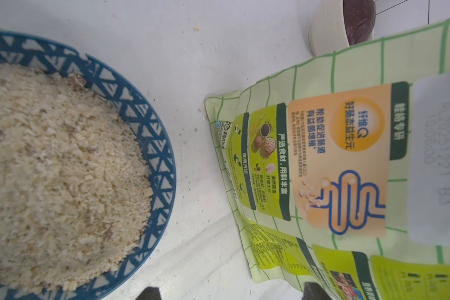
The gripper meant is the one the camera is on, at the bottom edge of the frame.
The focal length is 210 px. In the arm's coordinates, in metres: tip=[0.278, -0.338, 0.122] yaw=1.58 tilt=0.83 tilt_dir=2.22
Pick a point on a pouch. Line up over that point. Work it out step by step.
Pouch: pixel (371, 178)
Going straight down, the gripper lands at: (137, 237)
Offset right in the picture ≈ 0.063 m
Offset up in the picture ≈ 0.046 m
Picture right, in the arm's axes = (cos(yaw), sin(yaw)) = (cos(1.58), sin(1.58)) = (-0.009, 1.000)
Picture up, in the arm's axes = (-sin(yaw), cos(yaw)) = (-1.000, -0.009)
Move = offset right · picture right + offset up · picture up = 0.063 · (-0.009, 1.000) + 0.046 · (-1.000, -0.009) = (-0.047, 0.063) m
Goal = tip + move = (0.278, -0.338) + (-0.047, 0.063) = (0.231, -0.275) m
Distance to move = √((-0.047)² + 0.063²) = 0.079 m
Lined up to begin with (within 0.02 m)? 0.079 ≥ 0.02, so no
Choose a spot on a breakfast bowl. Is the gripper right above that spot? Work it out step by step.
Breakfast bowl: pixel (159, 138)
Going straight down, the gripper lands at: (137, 237)
Offset right in the picture ≈ -0.004 m
Offset up in the picture ≈ 0.068 m
Picture right, in the arm's axes = (cos(yaw), sin(yaw)) = (cos(1.58), sin(1.58)) = (-0.009, 1.000)
Picture up, in the arm's axes = (-sin(yaw), cos(yaw)) = (-1.000, -0.009)
Move = offset right · picture right + offset up · picture up = -0.004 · (-0.009, 1.000) + 0.068 · (-1.000, -0.009) = (-0.068, -0.005) m
Goal = tip + move = (0.278, -0.338) + (-0.068, -0.005) = (0.210, -0.343) m
Distance to move = √((-0.068)² + (-0.005)²) = 0.068 m
Lined up (within 0.02 m)? 0.068 ≥ 0.02, so no
